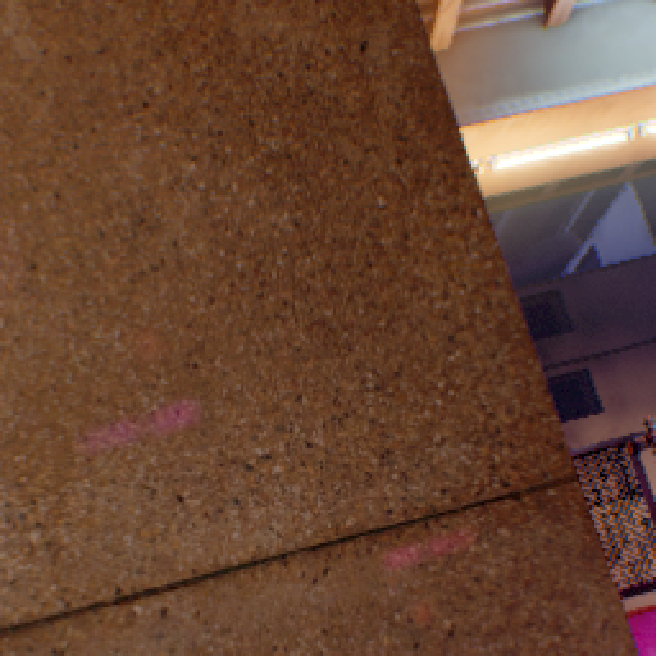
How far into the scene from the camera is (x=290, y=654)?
98 cm

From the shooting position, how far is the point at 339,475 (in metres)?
1.08

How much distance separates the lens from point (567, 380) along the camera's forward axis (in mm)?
29287

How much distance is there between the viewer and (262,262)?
3.95ft

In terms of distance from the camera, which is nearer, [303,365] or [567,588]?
[567,588]

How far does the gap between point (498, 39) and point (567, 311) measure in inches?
696

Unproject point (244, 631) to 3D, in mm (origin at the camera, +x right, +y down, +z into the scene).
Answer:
(-108, 391, 992)

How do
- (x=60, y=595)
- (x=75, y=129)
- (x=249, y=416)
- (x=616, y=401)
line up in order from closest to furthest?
(x=60, y=595), (x=249, y=416), (x=75, y=129), (x=616, y=401)

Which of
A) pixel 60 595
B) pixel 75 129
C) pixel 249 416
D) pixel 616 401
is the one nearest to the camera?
pixel 60 595

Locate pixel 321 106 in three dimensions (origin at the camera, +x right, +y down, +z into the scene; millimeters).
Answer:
(-13, -311, 1313)

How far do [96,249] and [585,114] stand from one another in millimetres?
12683

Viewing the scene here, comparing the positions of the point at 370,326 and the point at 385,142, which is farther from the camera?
the point at 385,142

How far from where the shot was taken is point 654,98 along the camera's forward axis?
42.8 ft

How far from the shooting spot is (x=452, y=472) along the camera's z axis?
1.09 m

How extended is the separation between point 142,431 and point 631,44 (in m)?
13.3

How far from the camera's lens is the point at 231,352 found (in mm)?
1146

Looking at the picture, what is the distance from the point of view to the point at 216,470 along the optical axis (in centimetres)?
108

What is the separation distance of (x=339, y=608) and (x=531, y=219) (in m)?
52.7

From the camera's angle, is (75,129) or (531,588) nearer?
(531,588)

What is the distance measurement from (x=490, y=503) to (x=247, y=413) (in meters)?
0.35

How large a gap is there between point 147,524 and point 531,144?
12.9 meters

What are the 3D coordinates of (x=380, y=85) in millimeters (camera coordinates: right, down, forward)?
(75, -343, 1332)

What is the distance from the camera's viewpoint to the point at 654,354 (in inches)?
1131
